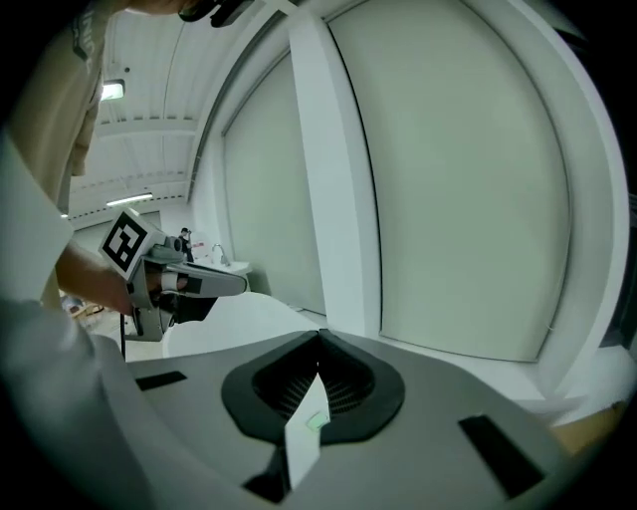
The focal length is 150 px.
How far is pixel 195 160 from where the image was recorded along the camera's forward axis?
80.21 inches

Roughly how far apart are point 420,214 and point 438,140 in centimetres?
27.9

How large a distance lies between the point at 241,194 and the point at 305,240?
0.977 m

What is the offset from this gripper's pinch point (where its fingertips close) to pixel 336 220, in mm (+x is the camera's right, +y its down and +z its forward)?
(74, -186, 446)

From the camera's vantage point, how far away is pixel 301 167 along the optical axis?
80.4 centimetres

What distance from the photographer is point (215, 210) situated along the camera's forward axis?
1.561 metres

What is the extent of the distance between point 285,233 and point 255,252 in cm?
52.5

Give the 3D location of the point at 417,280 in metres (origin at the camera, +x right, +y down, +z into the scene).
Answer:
(0.392, 0.097, 0.534)

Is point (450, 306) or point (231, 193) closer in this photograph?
point (450, 306)

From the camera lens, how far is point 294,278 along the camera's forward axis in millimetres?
1066

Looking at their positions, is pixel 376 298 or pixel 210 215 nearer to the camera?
pixel 376 298

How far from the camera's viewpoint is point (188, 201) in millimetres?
3688

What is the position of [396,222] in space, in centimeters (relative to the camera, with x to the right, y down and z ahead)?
(30.4, -13.1, 54.5)

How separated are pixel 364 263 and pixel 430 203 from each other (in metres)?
0.325

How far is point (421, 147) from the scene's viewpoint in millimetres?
410

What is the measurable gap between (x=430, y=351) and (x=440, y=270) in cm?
37.6

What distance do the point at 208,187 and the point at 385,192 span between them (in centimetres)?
220.1

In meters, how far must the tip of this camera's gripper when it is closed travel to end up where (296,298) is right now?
1.042

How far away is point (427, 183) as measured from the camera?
43.5 centimetres

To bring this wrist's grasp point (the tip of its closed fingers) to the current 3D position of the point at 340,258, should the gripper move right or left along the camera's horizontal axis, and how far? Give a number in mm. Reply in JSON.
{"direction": "right", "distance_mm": 92}

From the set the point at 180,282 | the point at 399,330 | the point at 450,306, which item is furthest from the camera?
the point at 399,330

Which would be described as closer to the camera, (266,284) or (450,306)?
(450,306)

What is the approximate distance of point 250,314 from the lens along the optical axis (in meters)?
0.873

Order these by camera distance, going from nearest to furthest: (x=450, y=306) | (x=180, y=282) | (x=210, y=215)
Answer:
(x=180, y=282), (x=450, y=306), (x=210, y=215)

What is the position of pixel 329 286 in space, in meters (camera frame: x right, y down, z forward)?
(0.047, 0.131, 0.640)

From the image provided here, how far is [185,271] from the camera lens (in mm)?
139

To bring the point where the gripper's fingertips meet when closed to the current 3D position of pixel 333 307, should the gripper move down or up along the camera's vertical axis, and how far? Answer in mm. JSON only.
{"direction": "down", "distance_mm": 175}
